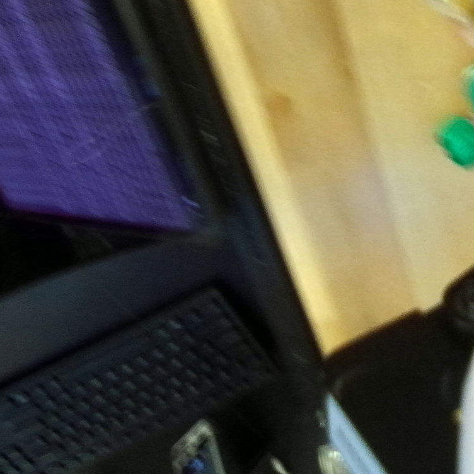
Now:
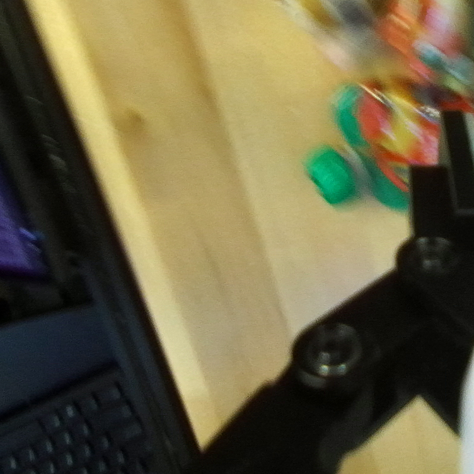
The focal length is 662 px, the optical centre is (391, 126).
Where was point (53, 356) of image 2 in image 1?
[156, 280]
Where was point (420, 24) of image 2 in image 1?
out of view
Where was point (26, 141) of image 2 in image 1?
[190, 126]
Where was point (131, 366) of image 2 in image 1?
[278, 306]
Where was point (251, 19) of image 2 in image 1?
[394, 8]
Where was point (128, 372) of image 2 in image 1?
[275, 311]
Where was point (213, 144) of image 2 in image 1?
[355, 119]
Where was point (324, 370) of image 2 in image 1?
on the gripper
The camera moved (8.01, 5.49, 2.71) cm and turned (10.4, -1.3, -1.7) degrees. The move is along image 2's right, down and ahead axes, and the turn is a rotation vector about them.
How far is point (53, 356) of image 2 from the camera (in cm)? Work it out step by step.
In image 1: (156, 280)
Lens distortion: small
Without the rotation = (156, 280) rotated by (-10.4, 1.3, 1.7) degrees = (153, 404)
Parallax in x = 153 - 53 = 100 px
Pixels from centre = 153 - 391 = -238 px
Depth = (focal length * move right - pixels from centre * move ahead) / parallax = (662 * 8.01 - (-238) * 2.71) / 100 = (5302.62 - (-644.98)) / 100 = 5947.6 / 100 = 59.5 cm
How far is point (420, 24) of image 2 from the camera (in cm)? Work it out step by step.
In image 1: out of view, so can't triangulate
Estimated depth: about 29.6 cm
